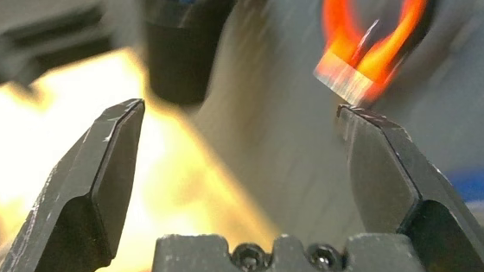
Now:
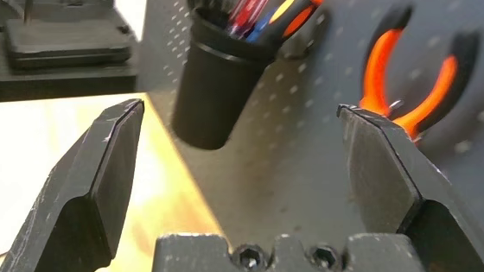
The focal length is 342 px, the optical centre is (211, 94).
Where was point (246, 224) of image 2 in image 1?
[245, 165]
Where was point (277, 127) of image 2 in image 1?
[254, 71]
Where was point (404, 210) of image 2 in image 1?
on the gripper
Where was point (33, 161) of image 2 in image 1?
[28, 149]
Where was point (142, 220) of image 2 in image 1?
[147, 181]
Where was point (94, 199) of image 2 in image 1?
on the gripper
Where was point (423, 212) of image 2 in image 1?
on the gripper
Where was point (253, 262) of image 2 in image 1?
on the gripper
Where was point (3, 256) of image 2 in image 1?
hidden
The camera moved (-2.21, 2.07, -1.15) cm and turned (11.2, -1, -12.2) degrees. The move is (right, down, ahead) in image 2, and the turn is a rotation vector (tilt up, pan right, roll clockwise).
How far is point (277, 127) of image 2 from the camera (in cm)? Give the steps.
In image 1: (254, 71)
Lens distortion: small
With the camera's turn undone = (254, 71) rotated by (-11.2, 1, 12.2) degrees = (257, 148)
Parallax in y = 148 - 127 = 21 px
Pixels from centre = 148 - 94 = 54 px
Depth = (focal length * move down - pixels from centre * move ahead) / parallax = (342 * 2.07 - 54 * (-1.15)) / 21 = (707.94 - (-62.1)) / 21 = 770.04 / 21 = 36.7 cm
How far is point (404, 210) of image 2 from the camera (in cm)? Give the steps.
In image 1: it moves with the camera, so can't triangulate
Depth by eye ~ 8.1 cm
